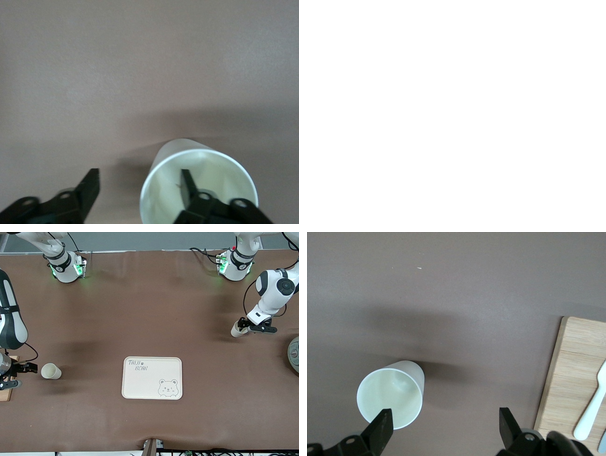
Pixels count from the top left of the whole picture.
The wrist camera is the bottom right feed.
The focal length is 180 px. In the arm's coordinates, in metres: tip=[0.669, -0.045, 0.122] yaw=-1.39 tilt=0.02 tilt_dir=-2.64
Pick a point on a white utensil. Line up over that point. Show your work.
White utensil: pixel (592, 411)
Going straight down, the gripper lands at: (449, 371)
Gap right in the image ≈ 0.223 m
Gap up in the image ≈ -0.063 m
Image right, in the arm's axes = (cos(yaw), sin(yaw)) = (cos(-1.39), sin(-1.39)) = (0.180, -0.984)
Image up, in the arm's axes = (-sin(yaw), cos(yaw)) = (0.984, 0.180)
Move = gap right × image right + gap up × image up = 0.223 × (0.180, -0.984) + (-0.063) × (0.984, 0.180) = (-0.022, -0.231) m
Goal = tip + move = (0.669, -0.045) + (-0.022, -0.231) = (0.647, -0.276) m
Length of the move = √((-0.022)² + (-0.231)²) = 0.232 m
Lined up already (within 0.02 m)? 0.232 ≥ 0.02, so no
